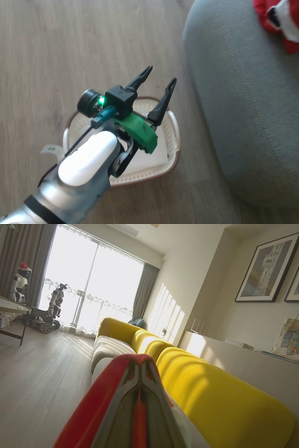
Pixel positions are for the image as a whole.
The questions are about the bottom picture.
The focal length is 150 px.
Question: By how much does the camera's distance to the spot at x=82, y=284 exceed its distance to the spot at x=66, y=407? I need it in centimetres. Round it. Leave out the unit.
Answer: 231

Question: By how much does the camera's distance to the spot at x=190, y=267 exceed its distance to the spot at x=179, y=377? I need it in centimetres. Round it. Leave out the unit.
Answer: 131

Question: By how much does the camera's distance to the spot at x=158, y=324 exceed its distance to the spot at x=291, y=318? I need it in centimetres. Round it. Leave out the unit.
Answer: 156

